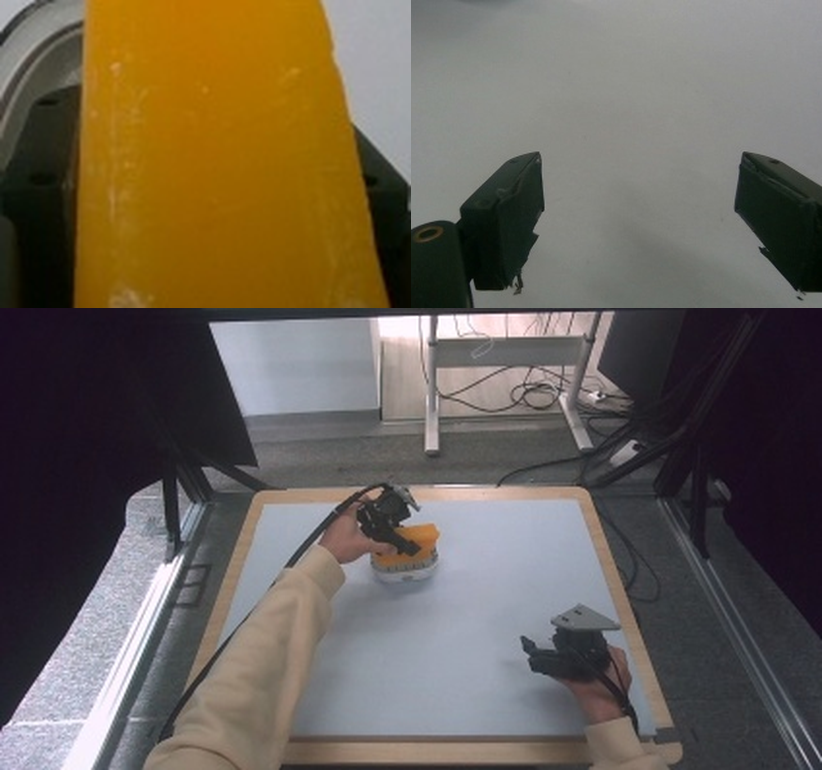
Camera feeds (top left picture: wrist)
Input: Find the distance between the slab seen at column 218, row 198 and the point at column 409, row 101. (in m)
Output: Approximately 0.153 metres.
Input: Find the distance between the point at column 129, row 129 and the point at column 169, row 206. (in m)
Output: Approximately 0.011 metres.
Input: Find the distance between the point at column 144, row 258 and the point at column 166, row 86. (in m)
Output: Approximately 0.022 metres.
Input: Find the distance between the point at column 303, row 126 and the point at column 132, row 223. (in m)
Output: Approximately 0.024 metres.
Input: Which is farther from the spot the photo was taken from, the point at column 409, row 101 or the slab seen at column 218, row 198?
Output: The point at column 409, row 101 is the farther one.
Input: Could you check if the point at column 132, row 223 is closer to the camera than 0.053 metres? Answer yes or no.
Output: no
